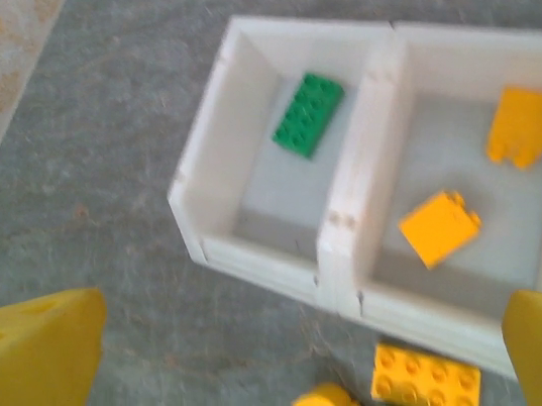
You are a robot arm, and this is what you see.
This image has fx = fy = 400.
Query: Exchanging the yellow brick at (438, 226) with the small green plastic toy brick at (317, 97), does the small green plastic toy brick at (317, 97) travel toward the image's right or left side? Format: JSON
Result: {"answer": "right"}
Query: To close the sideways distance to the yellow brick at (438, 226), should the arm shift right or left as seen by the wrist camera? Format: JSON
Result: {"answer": "right"}
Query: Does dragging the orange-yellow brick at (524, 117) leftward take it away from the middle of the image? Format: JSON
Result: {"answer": "no"}
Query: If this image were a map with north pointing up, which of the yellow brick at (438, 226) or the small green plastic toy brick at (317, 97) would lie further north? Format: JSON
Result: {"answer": "the small green plastic toy brick"}
